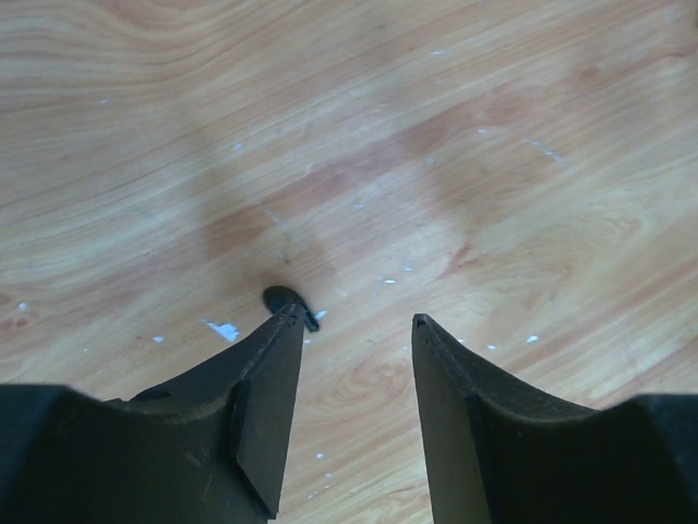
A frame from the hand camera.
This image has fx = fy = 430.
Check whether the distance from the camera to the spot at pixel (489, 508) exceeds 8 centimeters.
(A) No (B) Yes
(A)
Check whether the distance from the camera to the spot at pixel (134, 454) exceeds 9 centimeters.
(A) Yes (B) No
(B)
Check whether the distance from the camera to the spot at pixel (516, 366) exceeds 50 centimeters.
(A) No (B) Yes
(A)
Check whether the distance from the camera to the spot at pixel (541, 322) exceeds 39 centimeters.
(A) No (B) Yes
(A)
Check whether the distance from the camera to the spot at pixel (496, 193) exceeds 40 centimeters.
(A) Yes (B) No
(B)
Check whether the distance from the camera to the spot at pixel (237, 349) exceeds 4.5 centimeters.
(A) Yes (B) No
(A)
